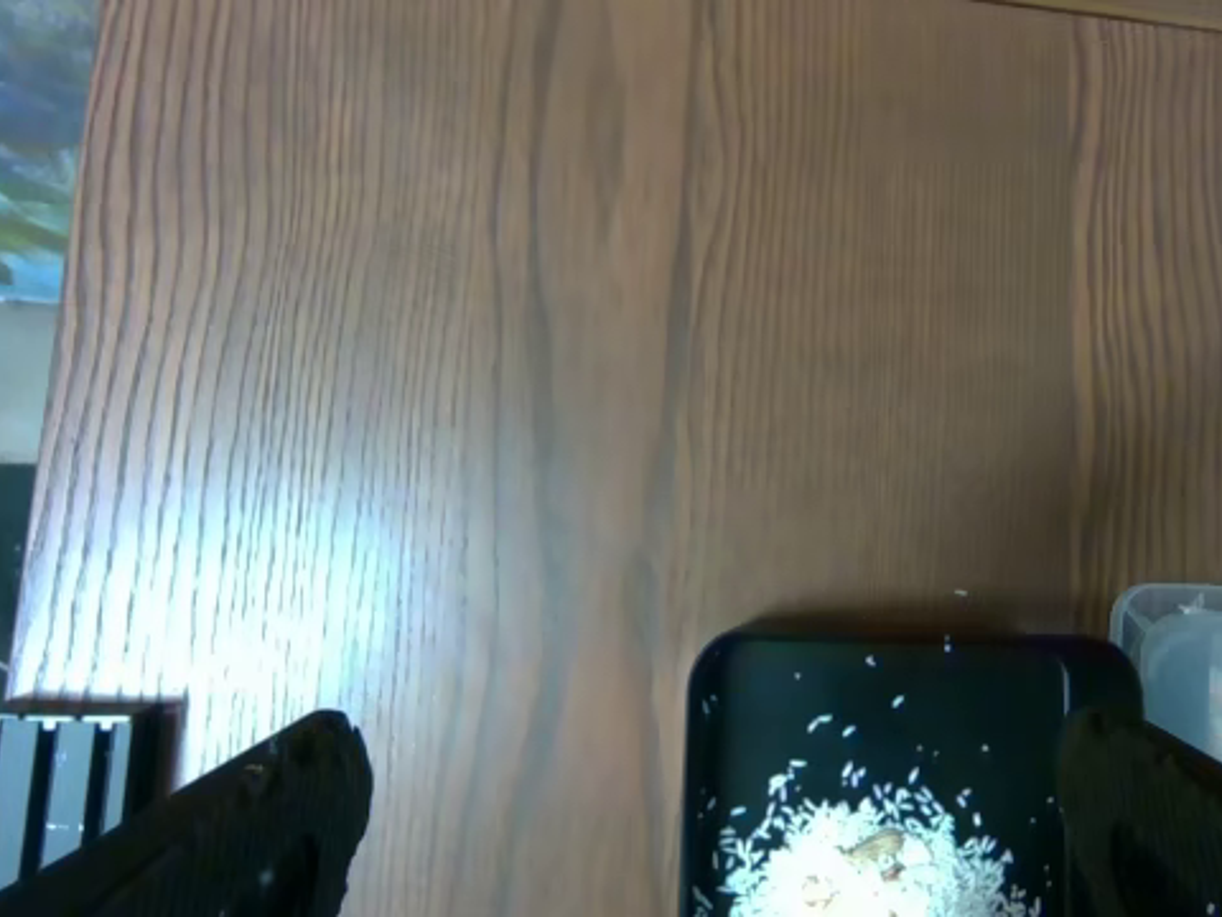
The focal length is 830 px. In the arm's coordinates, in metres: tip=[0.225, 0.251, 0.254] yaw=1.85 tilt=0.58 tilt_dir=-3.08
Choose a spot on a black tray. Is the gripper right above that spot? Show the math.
Black tray: at (991, 689)
Spot straight below the gripper: (616, 605)
Gap right in the image ≈ 0.168 m
Gap up in the image ≈ -0.037 m
Image right, in the arm's axes = (cos(yaw), sin(yaw)) = (cos(1.85), sin(1.85)) = (-0.276, 0.961)
Image up, in the arm's axes = (-sin(yaw), cos(yaw)) = (-0.961, -0.276)
Move = gap right × image right + gap up × image up = 0.168 × (-0.276, 0.961) + (-0.037) × (-0.961, -0.276) = (-0.011, 0.172) m
New position = tip + move = (0.225, 0.251) + (-0.011, 0.172) = (0.214, 0.423) m
Distance to move = √((-0.011)² + 0.172²) = 0.172 m
Lined up (within 0.02 m)? 0.172 ≥ 0.02, so no
